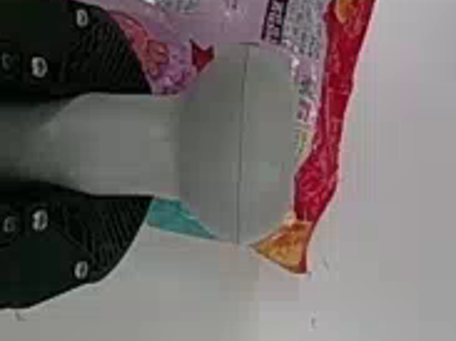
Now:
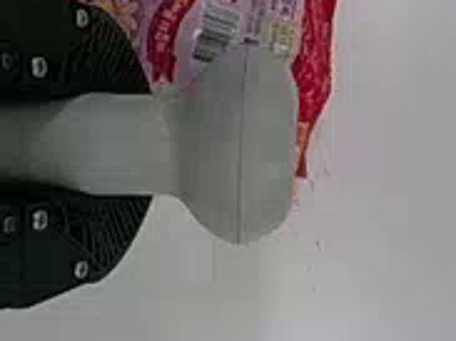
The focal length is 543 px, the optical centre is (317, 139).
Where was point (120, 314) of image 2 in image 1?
out of view
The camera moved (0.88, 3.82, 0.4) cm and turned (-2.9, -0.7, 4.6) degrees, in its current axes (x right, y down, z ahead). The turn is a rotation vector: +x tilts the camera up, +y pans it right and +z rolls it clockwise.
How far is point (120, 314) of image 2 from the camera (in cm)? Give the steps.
Match in image 1: out of view, so can't triangulate
Depth ≈ 27.0 cm
